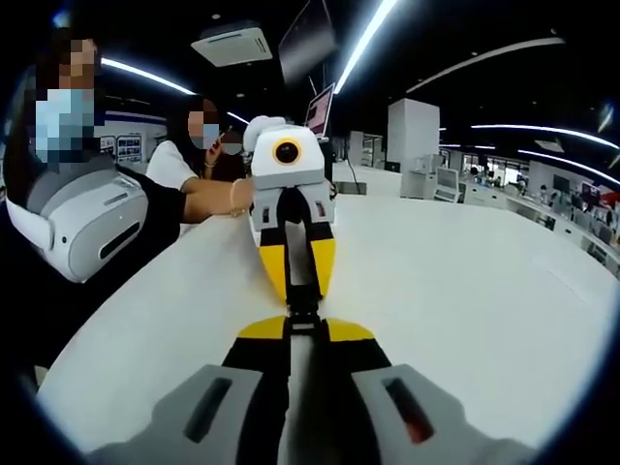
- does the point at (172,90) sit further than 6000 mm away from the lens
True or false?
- false
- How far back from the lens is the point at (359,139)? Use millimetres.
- 5432 mm
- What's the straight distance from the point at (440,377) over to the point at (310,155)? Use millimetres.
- 190 mm
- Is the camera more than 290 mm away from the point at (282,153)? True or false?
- false
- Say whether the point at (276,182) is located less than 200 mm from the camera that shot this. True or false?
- true
